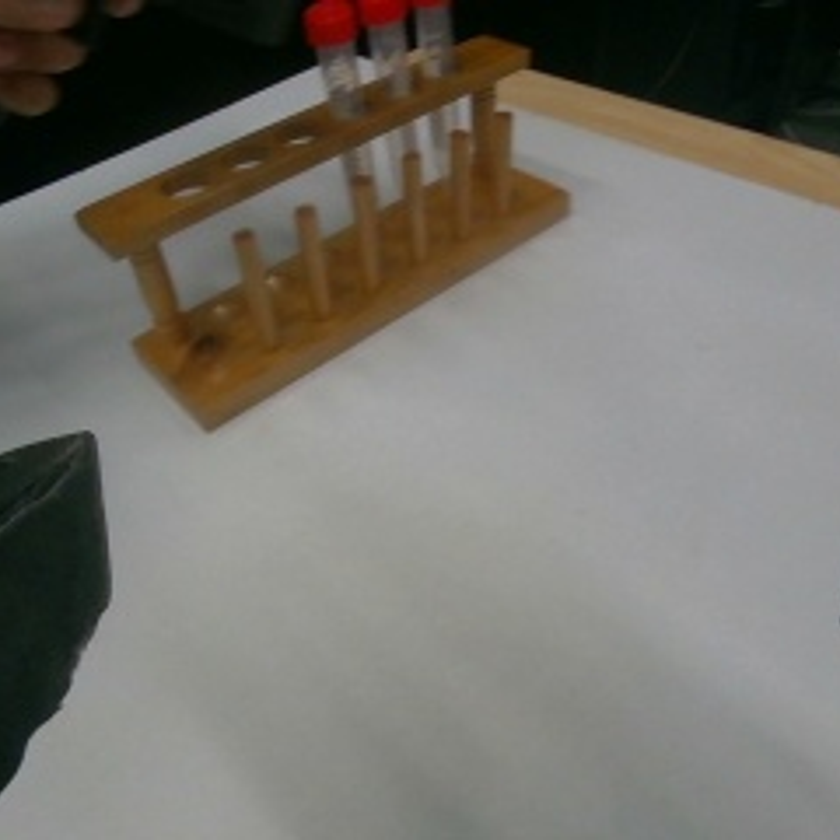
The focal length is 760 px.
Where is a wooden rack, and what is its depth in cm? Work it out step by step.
Pixel: (232, 348)
Edge pixels: (151, 316), (509, 157)
Apparent span = sqrt((509 - 151)**2 + (316 - 157)**2) = 392 px
Real span ~ 19.3 cm
Distance = focal length * real span / apparent span = 760 * 19.3 / 392 = 37.4 cm
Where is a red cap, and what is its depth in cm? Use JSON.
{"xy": [334, 36], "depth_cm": 32.0}
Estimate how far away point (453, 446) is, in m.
0.316
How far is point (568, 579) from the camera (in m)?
0.267
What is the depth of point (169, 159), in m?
0.525
